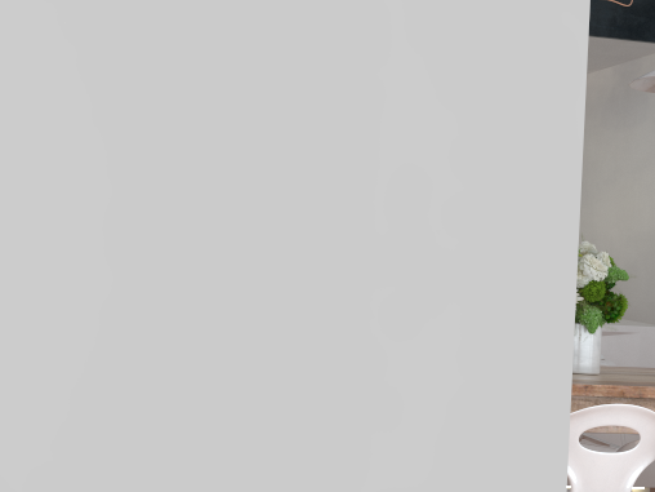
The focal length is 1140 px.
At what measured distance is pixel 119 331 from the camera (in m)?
1.13

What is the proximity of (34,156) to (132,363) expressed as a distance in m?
0.23

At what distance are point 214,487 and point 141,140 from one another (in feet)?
1.19

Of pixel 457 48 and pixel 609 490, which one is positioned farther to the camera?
pixel 609 490

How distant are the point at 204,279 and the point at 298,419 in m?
0.18

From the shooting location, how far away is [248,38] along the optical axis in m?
1.18

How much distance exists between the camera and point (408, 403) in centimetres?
123

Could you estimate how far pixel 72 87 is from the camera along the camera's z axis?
1122 mm

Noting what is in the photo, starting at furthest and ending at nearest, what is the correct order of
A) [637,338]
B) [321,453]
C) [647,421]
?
[637,338] → [647,421] → [321,453]

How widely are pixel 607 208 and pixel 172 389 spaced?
6.74 meters

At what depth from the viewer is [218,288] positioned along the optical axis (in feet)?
3.83

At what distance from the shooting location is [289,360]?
119 cm

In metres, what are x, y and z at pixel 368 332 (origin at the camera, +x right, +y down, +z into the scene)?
(0.04, 0.09, 1.22)

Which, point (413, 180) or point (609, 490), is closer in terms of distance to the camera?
point (413, 180)

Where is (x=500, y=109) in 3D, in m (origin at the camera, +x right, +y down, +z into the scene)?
(0.19, -0.15, 1.28)

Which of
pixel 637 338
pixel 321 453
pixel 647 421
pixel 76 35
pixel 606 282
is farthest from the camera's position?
pixel 637 338

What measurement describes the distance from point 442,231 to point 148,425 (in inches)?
14.8

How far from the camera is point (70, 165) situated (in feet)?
3.67

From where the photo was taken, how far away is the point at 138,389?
3.73 ft

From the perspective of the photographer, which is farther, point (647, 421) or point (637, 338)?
point (637, 338)

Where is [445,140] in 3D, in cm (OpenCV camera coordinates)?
(12, -11, 125)

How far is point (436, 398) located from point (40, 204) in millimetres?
468

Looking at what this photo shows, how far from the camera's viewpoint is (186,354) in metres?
1.15
